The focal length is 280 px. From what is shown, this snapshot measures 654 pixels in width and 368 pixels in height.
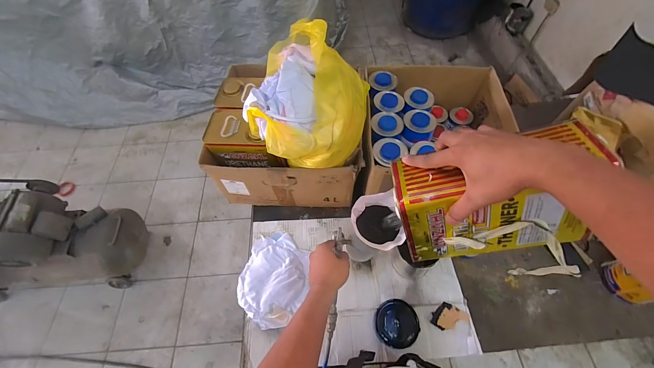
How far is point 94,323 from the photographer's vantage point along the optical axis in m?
1.254

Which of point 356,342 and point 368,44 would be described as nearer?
point 356,342

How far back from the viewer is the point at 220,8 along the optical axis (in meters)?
1.608

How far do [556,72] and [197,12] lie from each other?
2.201 meters

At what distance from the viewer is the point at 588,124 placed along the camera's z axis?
2.113 ft

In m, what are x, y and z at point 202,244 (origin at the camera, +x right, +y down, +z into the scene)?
(-0.657, 0.317, 1.457)

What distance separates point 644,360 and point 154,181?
8.390 ft

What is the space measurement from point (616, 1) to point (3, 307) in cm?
324.9

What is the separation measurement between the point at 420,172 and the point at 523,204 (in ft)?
0.432

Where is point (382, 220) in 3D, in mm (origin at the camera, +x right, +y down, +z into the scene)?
(111, 72, 560)

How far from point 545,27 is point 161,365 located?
279.5cm

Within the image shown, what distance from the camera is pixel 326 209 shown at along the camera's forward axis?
829 millimetres

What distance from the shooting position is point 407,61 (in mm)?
2145

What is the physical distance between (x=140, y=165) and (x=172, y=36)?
2.670 feet

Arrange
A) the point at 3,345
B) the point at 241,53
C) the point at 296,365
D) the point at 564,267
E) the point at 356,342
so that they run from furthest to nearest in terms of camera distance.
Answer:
the point at 241,53, the point at 3,345, the point at 356,342, the point at 564,267, the point at 296,365

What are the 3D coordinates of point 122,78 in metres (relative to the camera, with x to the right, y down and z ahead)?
(-1.324, -0.684, 1.793)

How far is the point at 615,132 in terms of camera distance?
66.2 cm

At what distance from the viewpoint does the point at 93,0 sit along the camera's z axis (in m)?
1.466

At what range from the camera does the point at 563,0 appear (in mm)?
1626

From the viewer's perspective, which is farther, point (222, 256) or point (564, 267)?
point (222, 256)

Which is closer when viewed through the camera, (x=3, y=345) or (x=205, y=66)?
(x=3, y=345)

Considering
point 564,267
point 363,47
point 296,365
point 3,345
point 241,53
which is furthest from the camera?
point 363,47

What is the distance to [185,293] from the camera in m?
1.324
